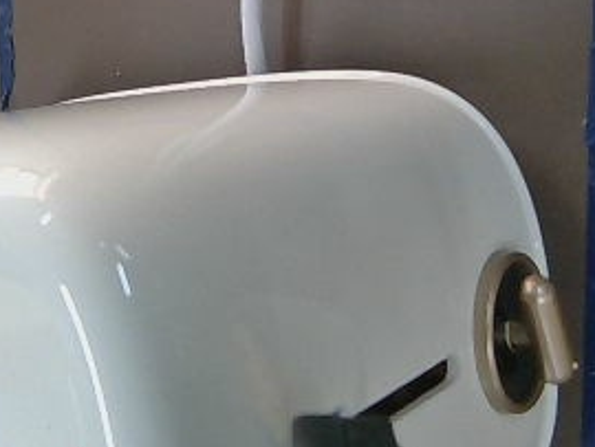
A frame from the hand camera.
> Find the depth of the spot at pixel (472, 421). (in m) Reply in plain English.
Measured from the camera, the spot at pixel (472, 421) is 0.241 meters away.
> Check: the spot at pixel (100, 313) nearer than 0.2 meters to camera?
yes
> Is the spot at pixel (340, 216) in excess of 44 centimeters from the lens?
no
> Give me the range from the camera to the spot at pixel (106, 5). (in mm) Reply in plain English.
The spot at pixel (106, 5) lies at roughly 373 millimeters from the camera.
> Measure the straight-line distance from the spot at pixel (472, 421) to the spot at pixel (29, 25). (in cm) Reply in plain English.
The distance of the spot at pixel (472, 421) from the spot at pixel (29, 25) is about 24.8 centimeters.
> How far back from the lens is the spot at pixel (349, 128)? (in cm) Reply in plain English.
The spot at pixel (349, 128) appears at a camera distance of 24.0 centimeters.
